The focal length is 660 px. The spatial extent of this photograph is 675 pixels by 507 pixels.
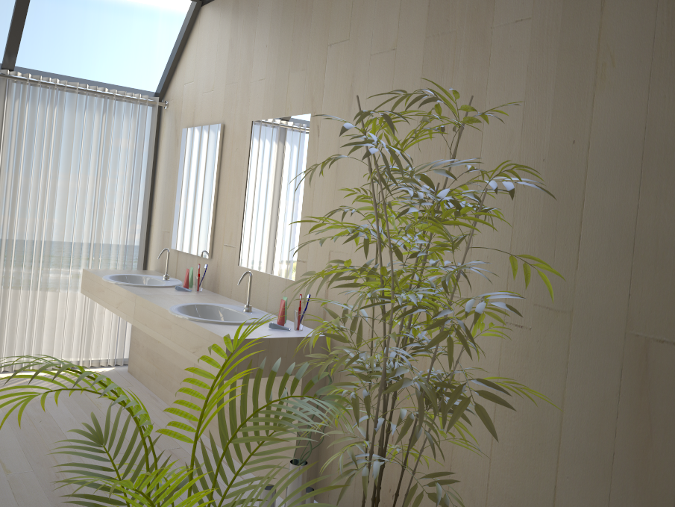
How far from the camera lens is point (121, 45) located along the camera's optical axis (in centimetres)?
1420

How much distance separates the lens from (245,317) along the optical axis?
3427 millimetres

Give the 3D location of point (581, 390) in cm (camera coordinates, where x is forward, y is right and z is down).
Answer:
(203, 74, 41)

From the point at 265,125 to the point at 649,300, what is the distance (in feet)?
8.04

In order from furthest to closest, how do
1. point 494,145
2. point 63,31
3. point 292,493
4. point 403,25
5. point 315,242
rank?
point 63,31 > point 315,242 > point 403,25 > point 494,145 > point 292,493

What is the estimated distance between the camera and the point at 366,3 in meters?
3.00

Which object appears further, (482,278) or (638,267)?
(482,278)

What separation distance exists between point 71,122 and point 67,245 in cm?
88

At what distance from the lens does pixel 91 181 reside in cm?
485

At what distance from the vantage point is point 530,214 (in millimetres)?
2203

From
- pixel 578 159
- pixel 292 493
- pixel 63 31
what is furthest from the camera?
pixel 63 31

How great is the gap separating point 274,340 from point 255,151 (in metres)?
1.34

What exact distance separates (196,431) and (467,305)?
70cm

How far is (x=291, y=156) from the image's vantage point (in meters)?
3.50

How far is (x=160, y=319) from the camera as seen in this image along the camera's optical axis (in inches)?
136

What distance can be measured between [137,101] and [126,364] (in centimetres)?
204

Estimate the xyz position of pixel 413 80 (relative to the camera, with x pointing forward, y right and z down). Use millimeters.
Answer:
(2710, 317, -720)

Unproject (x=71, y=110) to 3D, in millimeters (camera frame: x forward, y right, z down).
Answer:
(4690, -1913, -1024)

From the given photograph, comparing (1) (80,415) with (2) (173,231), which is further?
(2) (173,231)

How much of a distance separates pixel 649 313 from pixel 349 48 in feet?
6.15

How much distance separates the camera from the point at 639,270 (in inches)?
74.2

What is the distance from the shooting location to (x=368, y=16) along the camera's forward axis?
2988 mm
